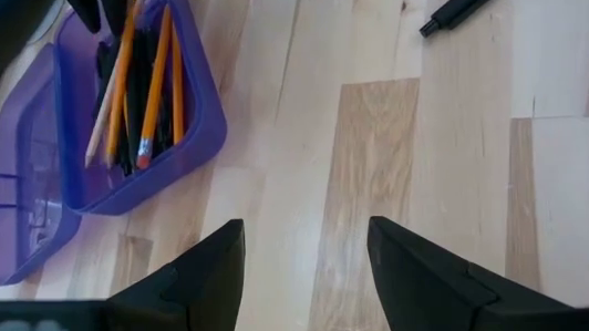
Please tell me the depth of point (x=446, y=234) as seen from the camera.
181 millimeters.
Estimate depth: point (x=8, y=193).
361 millimeters.
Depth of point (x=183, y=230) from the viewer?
254 millimeters.
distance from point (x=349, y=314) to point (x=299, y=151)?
100 millimeters.
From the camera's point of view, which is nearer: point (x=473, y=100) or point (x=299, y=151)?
Point (x=473, y=100).
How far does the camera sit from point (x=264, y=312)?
210 millimeters.
